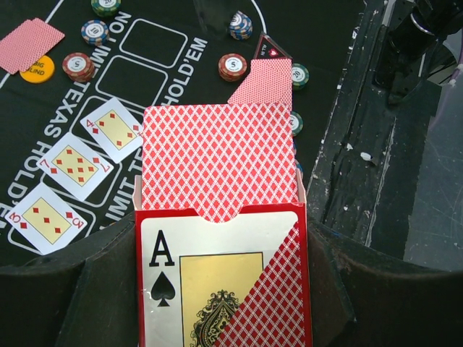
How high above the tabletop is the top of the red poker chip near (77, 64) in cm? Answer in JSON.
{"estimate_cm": 1.6}

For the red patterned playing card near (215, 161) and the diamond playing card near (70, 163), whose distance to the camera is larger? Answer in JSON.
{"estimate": "diamond playing card"}

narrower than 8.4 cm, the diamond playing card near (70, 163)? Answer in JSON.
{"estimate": true}

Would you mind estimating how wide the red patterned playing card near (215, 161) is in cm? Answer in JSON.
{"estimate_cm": 6.1}

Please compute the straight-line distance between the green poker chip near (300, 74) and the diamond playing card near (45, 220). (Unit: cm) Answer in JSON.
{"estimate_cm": 42.1}

